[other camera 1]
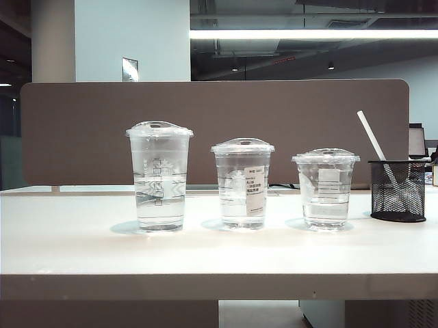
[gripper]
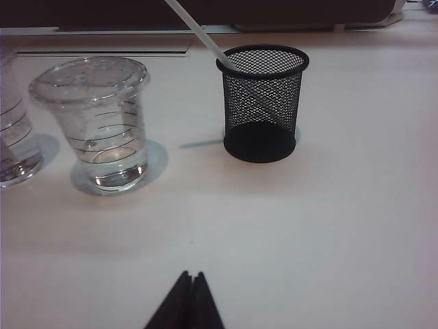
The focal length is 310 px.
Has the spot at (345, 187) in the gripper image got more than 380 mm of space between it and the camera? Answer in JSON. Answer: {"result": false}
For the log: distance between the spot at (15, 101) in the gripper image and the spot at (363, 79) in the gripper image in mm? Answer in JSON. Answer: {"result_mm": 465}
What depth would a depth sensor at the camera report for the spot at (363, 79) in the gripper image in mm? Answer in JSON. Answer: {"result_mm": 490}
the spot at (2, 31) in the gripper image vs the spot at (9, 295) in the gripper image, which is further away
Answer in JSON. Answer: {"result": "spot at (2, 31) in the gripper image"}
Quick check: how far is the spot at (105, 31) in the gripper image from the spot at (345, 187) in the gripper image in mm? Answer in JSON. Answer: {"result_mm": 700}
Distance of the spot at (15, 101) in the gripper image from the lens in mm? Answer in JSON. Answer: {"result_mm": 295}
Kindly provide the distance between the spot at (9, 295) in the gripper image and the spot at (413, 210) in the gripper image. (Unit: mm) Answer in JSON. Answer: {"result_mm": 327}
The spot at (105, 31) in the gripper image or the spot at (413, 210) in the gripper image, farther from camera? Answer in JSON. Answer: {"result": "spot at (105, 31) in the gripper image"}
